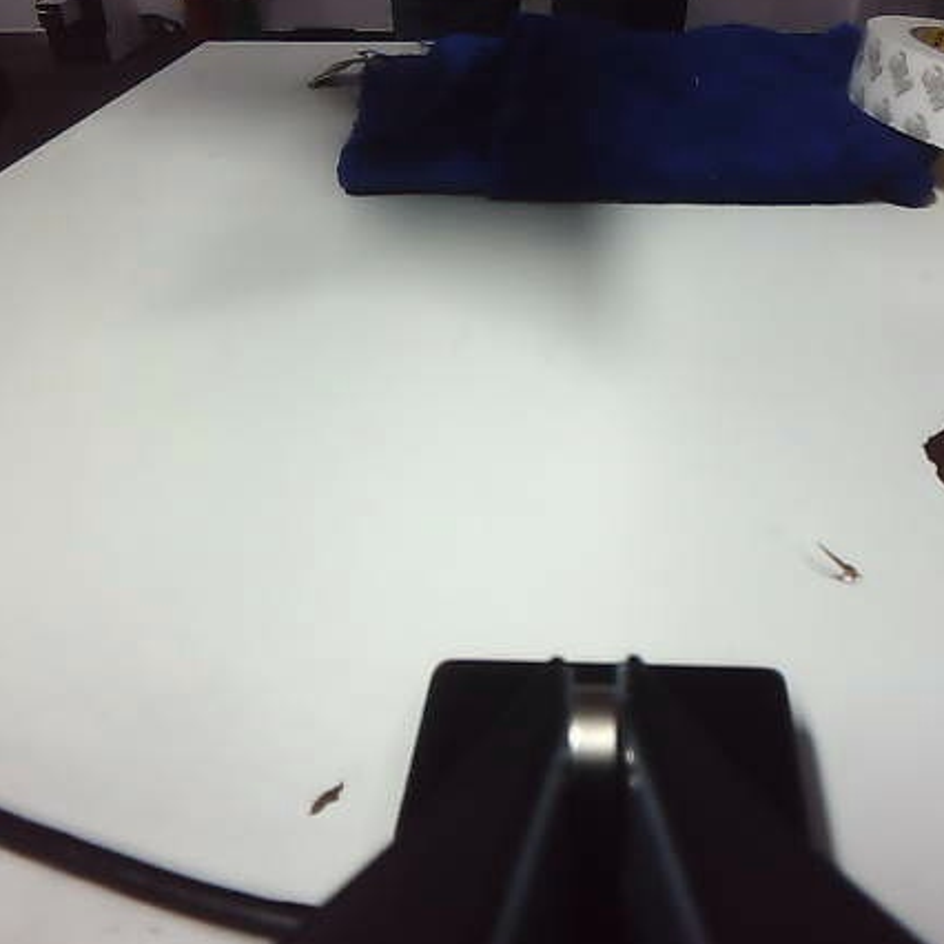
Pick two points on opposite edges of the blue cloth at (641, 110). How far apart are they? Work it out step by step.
True size: about 20.5 cm
Endpoints: (361, 103), (868, 117)
Apparent size = sqrt((868 - 361)^2 + (117 - 103)^2) = 507 px
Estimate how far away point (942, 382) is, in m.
0.257
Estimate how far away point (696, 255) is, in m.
0.316
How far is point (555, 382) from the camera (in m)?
0.256
